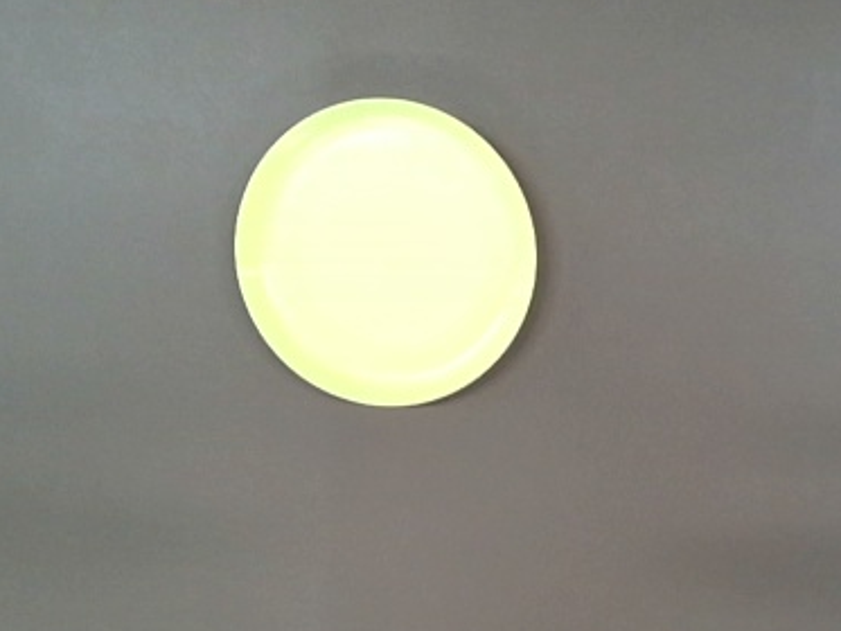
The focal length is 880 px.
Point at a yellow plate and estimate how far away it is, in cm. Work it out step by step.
Location: (386, 251)
Edge pixels: (385, 100), (385, 404)
Apparent size = 404 - 100 = 304 px
Actual size ≈ 18.4 cm
Depth = focal length * actual size / apparent size = 880 * 18.4 / 304 = 53.3 cm
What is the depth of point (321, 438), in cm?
57.9
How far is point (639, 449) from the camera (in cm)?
57.2
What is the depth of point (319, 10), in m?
0.52
